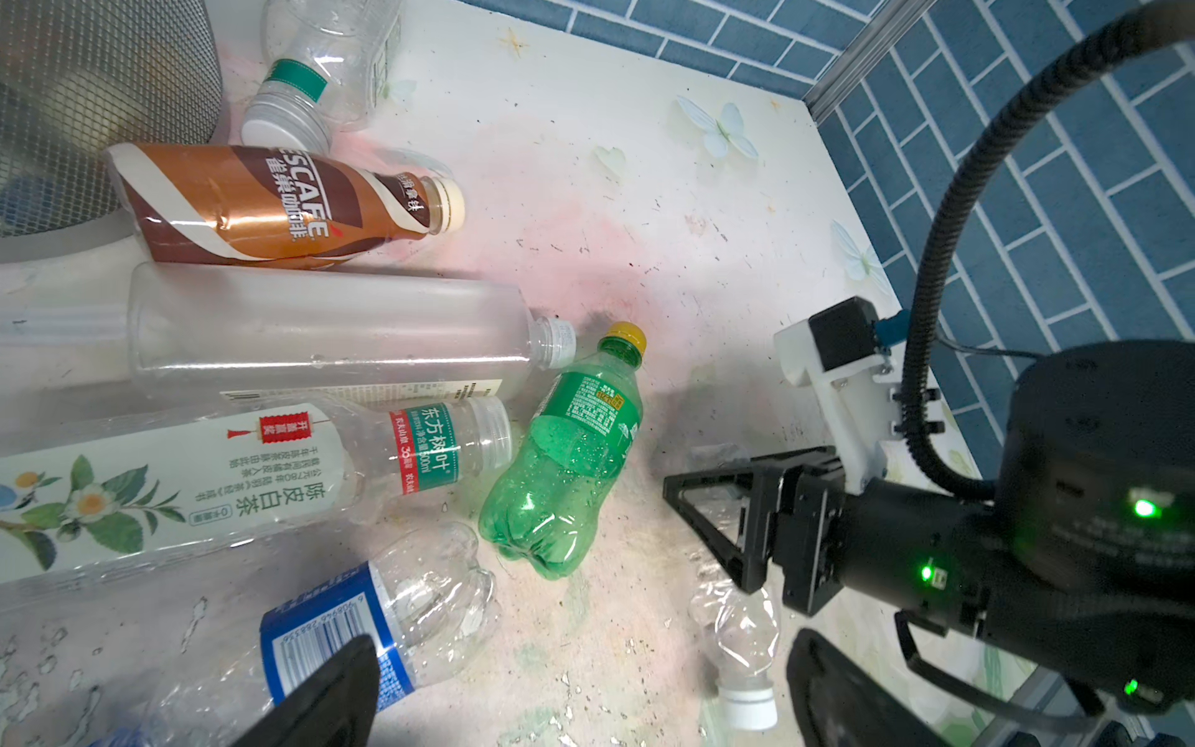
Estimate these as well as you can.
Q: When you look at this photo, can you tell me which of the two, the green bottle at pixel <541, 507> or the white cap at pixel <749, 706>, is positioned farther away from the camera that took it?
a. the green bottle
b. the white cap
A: b
